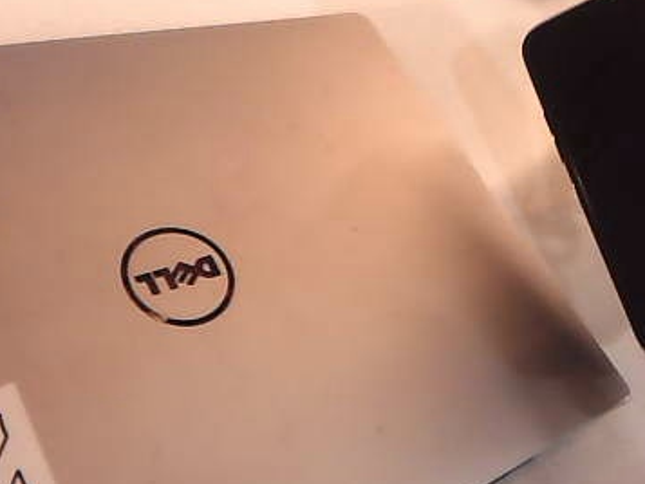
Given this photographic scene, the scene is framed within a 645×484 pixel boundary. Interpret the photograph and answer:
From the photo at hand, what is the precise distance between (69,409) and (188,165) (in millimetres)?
109

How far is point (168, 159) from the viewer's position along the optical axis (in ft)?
1.04

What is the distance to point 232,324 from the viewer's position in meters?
0.29

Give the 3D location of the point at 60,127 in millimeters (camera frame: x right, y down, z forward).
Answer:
(-96, -42, 305)

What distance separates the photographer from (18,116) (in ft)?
0.99

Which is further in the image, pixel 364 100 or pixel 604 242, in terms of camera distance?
pixel 364 100

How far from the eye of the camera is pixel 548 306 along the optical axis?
13.90 inches

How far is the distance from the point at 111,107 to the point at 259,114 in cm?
6.2

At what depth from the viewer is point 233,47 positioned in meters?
0.37

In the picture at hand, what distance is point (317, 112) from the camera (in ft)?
1.20

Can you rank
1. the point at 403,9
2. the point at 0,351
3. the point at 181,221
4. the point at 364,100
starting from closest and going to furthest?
the point at 0,351 < the point at 181,221 < the point at 364,100 < the point at 403,9

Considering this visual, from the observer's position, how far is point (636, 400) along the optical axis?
370 mm

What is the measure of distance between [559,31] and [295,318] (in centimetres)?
17.7

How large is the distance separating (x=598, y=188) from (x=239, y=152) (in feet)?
0.50

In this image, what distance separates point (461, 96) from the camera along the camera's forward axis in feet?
1.46

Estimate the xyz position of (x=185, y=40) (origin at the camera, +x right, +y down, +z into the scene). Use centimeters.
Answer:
(-5.9, -8.7, 35.7)

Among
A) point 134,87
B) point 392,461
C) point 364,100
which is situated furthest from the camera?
point 364,100

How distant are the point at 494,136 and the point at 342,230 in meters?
0.14

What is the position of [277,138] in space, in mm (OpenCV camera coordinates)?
(-19, -44, 346)

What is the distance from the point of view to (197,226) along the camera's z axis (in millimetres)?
305

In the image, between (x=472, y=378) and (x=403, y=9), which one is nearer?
(x=472, y=378)

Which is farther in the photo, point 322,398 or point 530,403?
point 530,403

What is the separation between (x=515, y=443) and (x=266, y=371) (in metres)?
0.10
